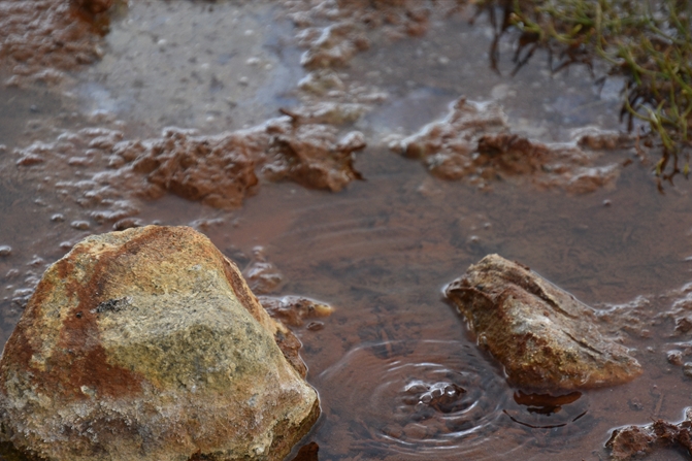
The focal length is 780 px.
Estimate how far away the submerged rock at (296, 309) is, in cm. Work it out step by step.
Edge pixels: (263, 308), (333, 308)
Physical size ≈ 30.4 cm
Size in the image = 333 - 263 = 70 px
Depth = focal length × physical size / size in the image = 780 × 30.4 / 70 = 338.7 cm
